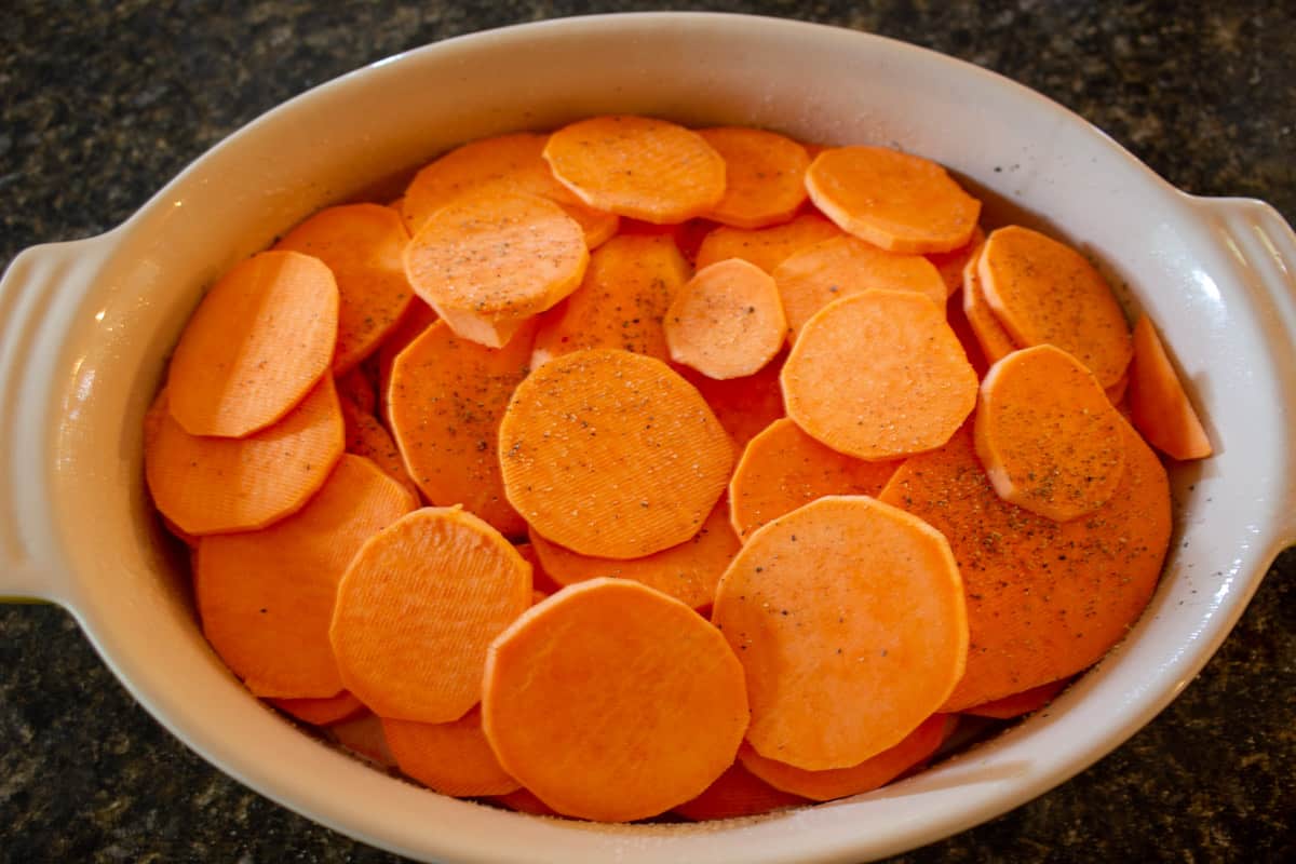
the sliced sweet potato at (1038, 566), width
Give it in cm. 6.9
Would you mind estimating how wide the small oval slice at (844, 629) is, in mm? 61
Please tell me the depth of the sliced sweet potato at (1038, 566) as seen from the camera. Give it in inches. 14.3
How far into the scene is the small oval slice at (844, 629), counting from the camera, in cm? 34.8
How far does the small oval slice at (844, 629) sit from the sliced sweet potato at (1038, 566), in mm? 51
